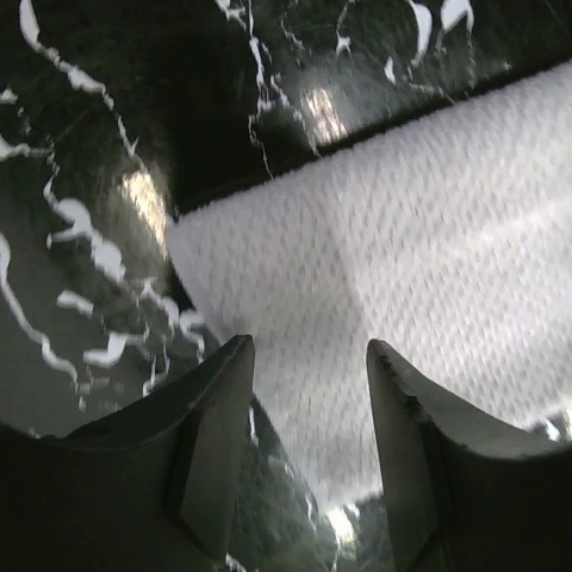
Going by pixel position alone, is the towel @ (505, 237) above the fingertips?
yes
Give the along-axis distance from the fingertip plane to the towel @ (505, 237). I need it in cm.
about 2.9 cm
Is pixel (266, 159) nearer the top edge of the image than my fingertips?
yes
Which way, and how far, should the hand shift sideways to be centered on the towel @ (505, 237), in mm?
right: 64 mm
